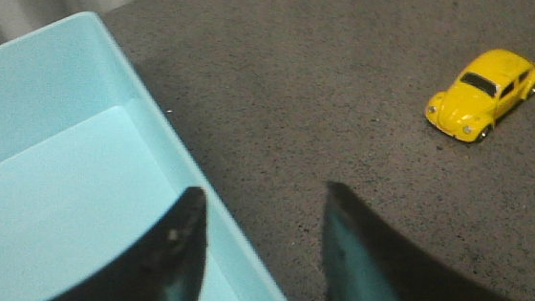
The side of the gripper that the turquoise-blue plastic box located at (73, 161) is on is the left.
The lateral correction needed for the small glossy yellow toy beetle located at (500, 78) is to the right.
The forward distance from the fingertips along the gripper's pointing direction to the turquoise-blue plastic box located at (73, 161) is 266 millimeters.
Looking down the gripper's axis, the fingertips are behind the small glossy yellow toy beetle located at (500, 78) by 252 millimeters.
